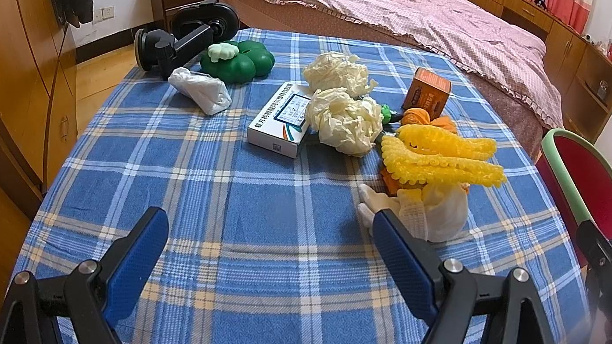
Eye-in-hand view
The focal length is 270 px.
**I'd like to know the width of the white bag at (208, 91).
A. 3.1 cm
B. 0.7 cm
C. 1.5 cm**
A. 3.1 cm

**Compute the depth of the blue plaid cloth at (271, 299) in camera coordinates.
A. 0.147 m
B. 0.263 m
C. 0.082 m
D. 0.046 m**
A. 0.147 m

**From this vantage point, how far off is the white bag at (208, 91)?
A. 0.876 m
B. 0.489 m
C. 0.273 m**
C. 0.273 m

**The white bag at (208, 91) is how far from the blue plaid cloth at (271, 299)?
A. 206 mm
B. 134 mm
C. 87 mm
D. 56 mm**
A. 206 mm

